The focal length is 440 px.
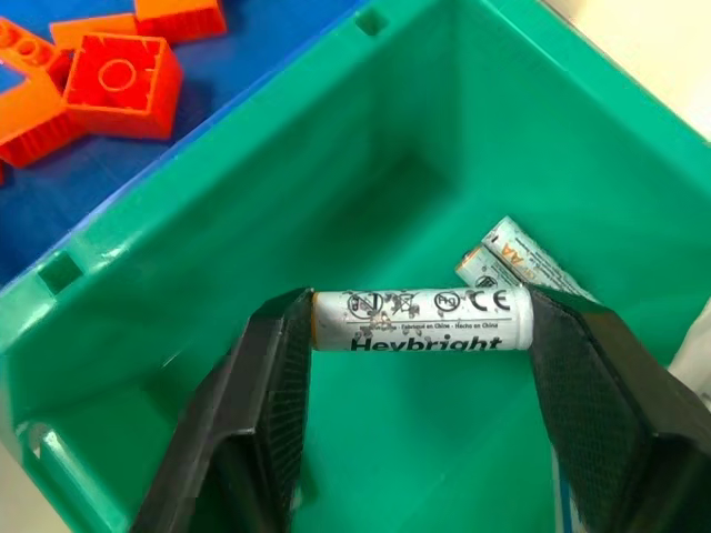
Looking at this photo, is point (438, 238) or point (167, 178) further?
point (438, 238)

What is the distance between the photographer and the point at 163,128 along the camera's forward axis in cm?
16.4

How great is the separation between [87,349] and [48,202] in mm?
93

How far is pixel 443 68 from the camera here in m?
0.124

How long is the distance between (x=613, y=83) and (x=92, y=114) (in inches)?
6.52

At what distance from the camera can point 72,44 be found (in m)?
0.163

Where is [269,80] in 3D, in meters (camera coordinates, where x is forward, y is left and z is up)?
(0.097, 0.018, 0.041)

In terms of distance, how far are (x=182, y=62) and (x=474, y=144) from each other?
12.1 centimetres

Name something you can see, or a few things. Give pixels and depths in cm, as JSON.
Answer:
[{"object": "battery", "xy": [421, 319], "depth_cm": 9.8}]

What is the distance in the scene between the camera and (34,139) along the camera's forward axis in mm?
159

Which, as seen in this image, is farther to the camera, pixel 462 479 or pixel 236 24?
pixel 236 24

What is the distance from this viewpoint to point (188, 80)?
0.174m

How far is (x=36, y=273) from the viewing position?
0.084 metres

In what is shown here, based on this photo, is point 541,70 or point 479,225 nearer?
point 541,70

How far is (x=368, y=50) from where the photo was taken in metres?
0.101

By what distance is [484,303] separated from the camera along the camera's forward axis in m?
0.098

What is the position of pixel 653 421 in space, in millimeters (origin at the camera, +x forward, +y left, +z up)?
(57, -40, -21)

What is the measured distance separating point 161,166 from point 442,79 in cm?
8.3
